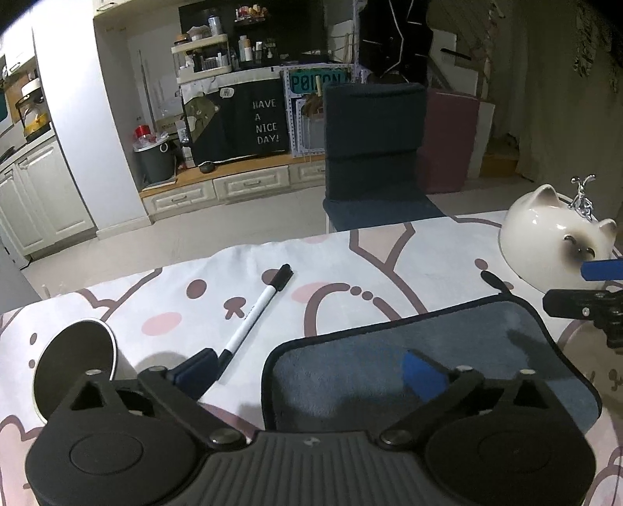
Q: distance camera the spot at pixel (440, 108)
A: approx. 139.1 cm
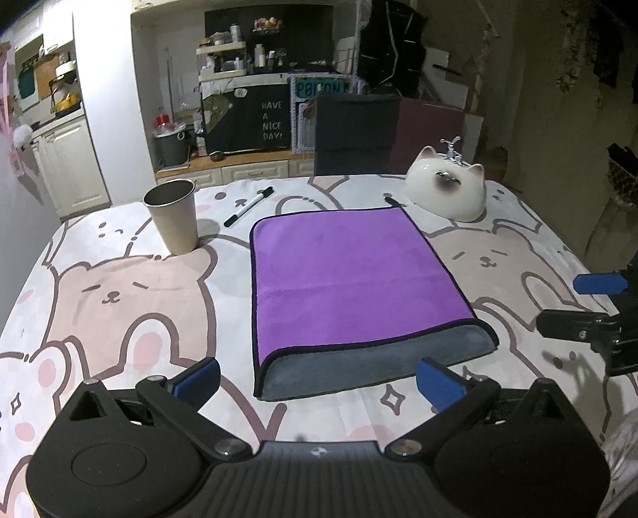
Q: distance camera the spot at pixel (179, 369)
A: approx. 31.0 cm
